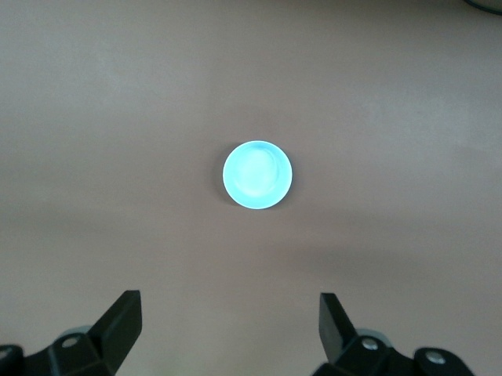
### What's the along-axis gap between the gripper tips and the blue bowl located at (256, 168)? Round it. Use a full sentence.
Projected onto the approach axis, the distance from the fingertips to the blue bowl comes to 41 cm.

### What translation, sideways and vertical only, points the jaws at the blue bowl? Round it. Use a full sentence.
Before approaching the blue bowl, the arm must first move 2 cm right and 5 cm up.

